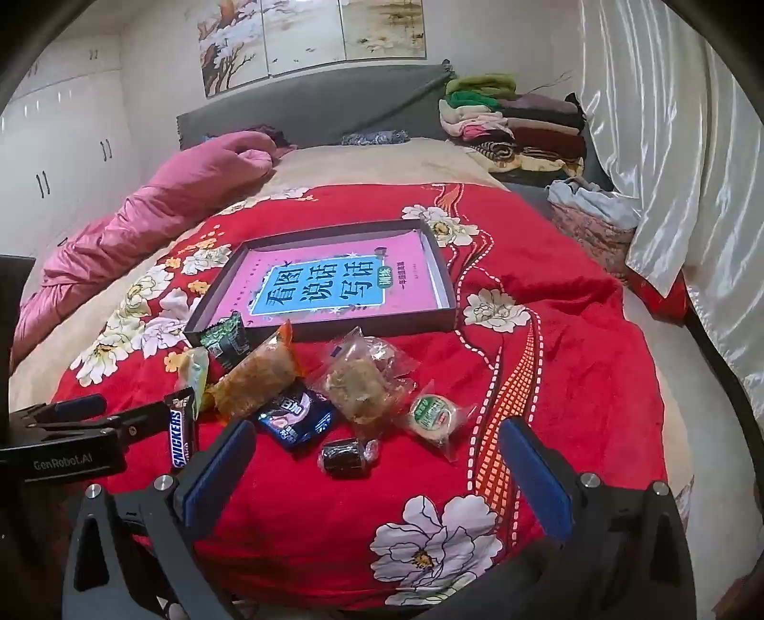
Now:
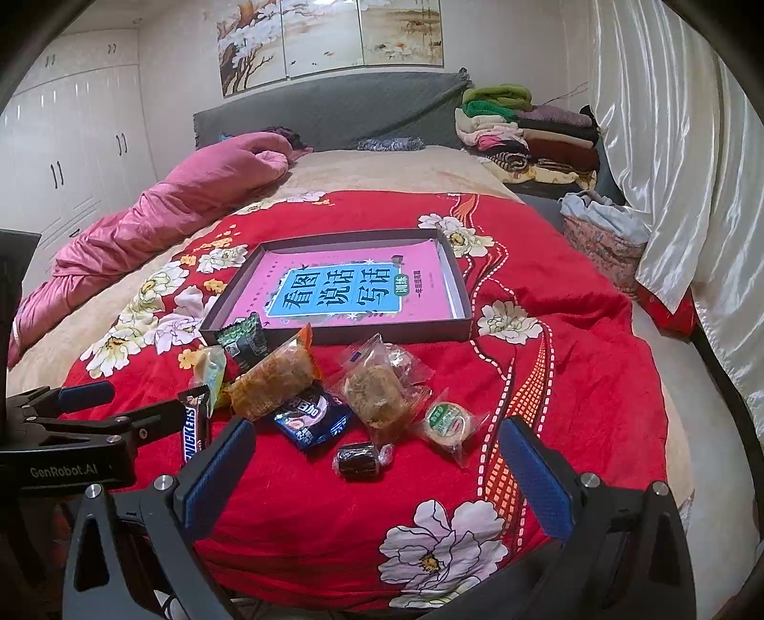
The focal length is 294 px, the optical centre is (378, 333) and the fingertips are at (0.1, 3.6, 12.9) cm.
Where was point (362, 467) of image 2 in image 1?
[348, 464]
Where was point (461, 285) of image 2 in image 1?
[446, 275]
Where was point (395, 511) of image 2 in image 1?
[384, 508]
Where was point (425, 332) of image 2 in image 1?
[410, 323]
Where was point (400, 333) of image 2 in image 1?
[384, 325]
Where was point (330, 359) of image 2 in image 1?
[311, 355]
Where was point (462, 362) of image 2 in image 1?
[448, 353]
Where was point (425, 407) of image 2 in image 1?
[409, 400]
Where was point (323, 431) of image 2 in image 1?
[308, 428]
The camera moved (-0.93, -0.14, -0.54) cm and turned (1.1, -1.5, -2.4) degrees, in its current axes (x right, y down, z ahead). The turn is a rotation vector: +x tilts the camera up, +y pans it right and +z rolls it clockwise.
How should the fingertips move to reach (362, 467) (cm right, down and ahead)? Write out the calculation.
Same point in image 1: (348, 464)
Lens distortion: too large to triangulate
Estimated depth ≈ 19.7 cm
Right of the camera ≈ -1.1 cm
Down from the camera ≈ 9.6 cm
From the fingertips = (right, down, depth) - fingertips = (-1.1, 9.6, 19.7) - (0.1, 3.6, 12.9) = (-1.2, 6.0, 6.8) cm
Is that point where the fingertips would close? no
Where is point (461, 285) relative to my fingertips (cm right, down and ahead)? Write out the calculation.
Same point in image 1: (446, 275)
Lens distortion: small
Corrected for the turn = (446, 275) rotated by (-1.1, 1.5, 2.4) degrees = (456, 284)
Shift in x = 456 - 461 = -5 px, too small to triangulate
Estimated depth ≈ 32.2 cm
Right of the camera ≈ 9.5 cm
Down from the camera ≈ -5.5 cm
From the fingertips = (right, down, depth) - fingertips = (9.5, -5.5, 32.2) - (0.1, 3.6, 12.9) = (9.4, -9.1, 19.3) cm
Is that point where the fingertips would close? no
